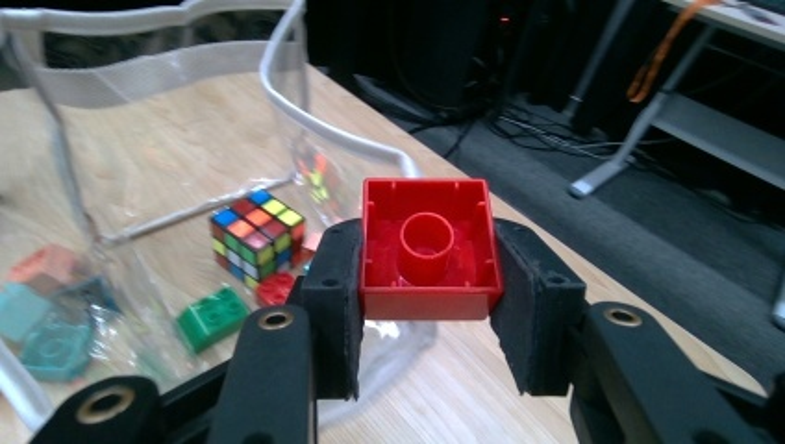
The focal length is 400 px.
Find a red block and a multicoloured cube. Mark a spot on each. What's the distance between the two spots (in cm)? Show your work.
Red block: pixel (432, 267), depth ≈ 9.0 cm
Multicoloured cube: pixel (258, 226), depth ≈ 32.8 cm
Difference across the image ≈ 11.8 cm
Depth difference = 32.8 − 9.0 = 23.8 cm
Straight-line distance = √(difference across the image² + depth difference²) = √(11.8² + 23.8²) = 26.6 cm
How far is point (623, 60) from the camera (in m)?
1.760
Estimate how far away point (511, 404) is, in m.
0.319
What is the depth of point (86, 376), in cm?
28.0
